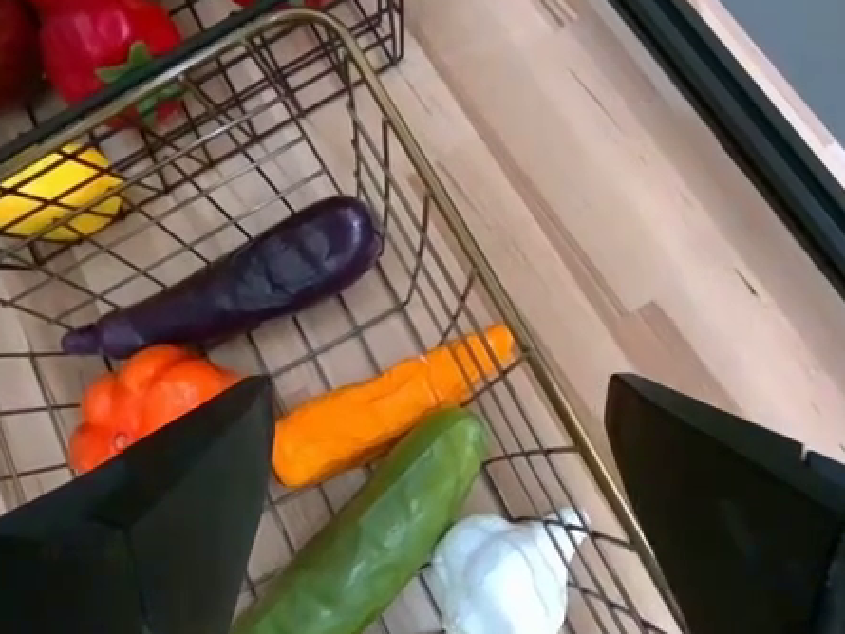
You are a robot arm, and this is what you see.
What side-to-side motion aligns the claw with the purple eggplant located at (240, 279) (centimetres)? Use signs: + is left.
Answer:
8.1
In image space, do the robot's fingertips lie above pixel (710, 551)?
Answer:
yes
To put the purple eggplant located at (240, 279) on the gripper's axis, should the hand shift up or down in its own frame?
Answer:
down
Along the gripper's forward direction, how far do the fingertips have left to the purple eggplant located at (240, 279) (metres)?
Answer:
0.176
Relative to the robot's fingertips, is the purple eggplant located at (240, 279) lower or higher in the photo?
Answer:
higher
